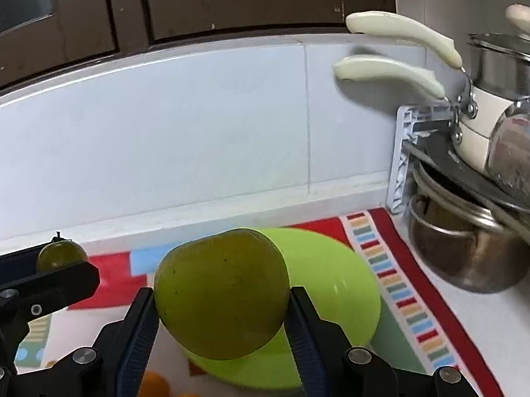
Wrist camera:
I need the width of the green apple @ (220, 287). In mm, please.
Roughly 45 millimetres.
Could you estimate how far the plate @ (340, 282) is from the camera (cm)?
The depth is 33.3 centimetres.
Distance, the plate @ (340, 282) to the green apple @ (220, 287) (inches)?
Straight line: 10.9 inches.
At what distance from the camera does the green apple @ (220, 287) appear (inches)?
The depth is 3.8 inches.
